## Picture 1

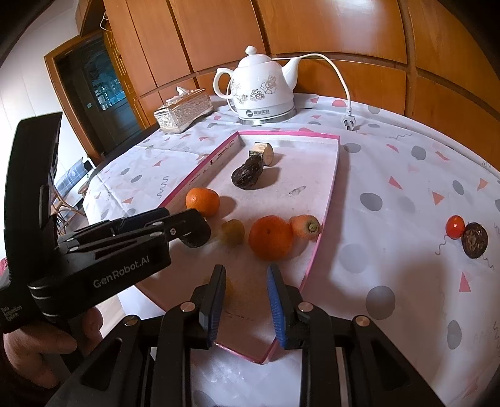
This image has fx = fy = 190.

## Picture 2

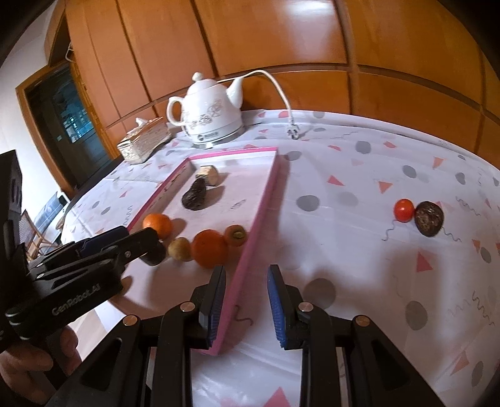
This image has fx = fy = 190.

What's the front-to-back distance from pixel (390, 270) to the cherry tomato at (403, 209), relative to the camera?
30 millimeters

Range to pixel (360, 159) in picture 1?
252 millimeters

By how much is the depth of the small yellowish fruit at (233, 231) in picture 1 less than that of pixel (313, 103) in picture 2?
248 millimeters

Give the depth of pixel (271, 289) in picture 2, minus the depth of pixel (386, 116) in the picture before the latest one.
-226 millimeters

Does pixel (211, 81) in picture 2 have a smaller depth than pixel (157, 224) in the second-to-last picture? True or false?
false

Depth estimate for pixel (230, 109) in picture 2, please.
428 millimeters

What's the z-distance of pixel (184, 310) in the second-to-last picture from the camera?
70 millimeters

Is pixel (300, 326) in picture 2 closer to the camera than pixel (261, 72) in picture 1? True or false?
true

